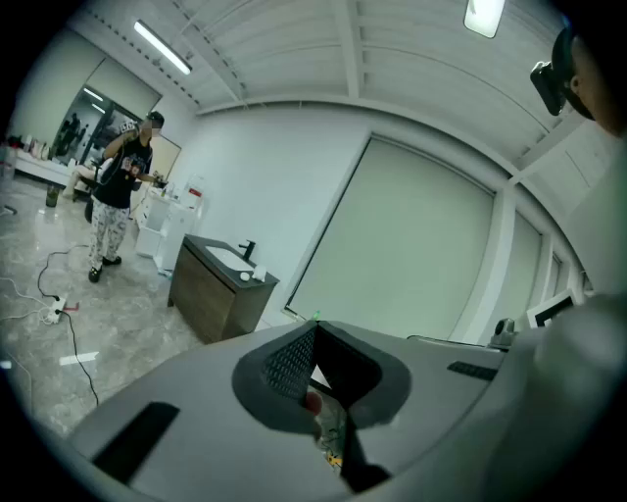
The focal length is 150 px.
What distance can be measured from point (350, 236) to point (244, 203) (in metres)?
1.14

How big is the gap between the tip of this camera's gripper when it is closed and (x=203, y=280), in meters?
1.14

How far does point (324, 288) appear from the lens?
132.4cm

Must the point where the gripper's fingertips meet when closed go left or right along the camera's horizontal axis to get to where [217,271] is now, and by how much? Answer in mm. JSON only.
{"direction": "left", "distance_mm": 649}

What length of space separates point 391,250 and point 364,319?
65.0cm

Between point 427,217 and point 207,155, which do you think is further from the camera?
point 207,155

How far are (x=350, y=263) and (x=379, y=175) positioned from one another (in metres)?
0.92

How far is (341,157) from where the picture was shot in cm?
124.0

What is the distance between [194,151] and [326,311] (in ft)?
11.02

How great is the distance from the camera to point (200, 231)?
5.189 feet

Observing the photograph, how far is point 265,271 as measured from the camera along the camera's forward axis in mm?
1074

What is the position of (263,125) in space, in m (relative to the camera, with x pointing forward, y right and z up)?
(1.571, -0.690, 1.669)

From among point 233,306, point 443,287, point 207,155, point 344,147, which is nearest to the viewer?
point 233,306

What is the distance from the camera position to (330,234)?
136.6 cm

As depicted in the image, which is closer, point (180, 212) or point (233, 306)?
point (233, 306)

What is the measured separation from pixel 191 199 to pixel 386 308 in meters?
2.43

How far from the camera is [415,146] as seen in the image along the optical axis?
1188mm

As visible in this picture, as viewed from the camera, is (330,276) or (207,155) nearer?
(330,276)

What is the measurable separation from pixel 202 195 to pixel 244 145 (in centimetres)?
85.7

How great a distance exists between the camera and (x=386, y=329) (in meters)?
1.14

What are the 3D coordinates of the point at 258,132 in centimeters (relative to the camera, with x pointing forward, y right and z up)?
(156.5, -73.7, 152.7)

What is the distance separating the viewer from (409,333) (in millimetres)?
1083

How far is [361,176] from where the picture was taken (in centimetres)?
135.1

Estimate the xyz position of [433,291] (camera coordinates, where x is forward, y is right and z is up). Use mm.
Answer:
(1075, 1046, -370)

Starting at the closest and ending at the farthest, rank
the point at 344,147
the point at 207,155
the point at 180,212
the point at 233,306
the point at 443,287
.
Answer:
the point at 233,306, the point at 443,287, the point at 344,147, the point at 180,212, the point at 207,155

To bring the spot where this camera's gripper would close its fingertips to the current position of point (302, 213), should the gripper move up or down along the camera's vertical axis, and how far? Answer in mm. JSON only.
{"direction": "up", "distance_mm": 373}

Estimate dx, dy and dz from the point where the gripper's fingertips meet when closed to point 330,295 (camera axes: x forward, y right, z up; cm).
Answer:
(119.5, 13.6, -36.3)
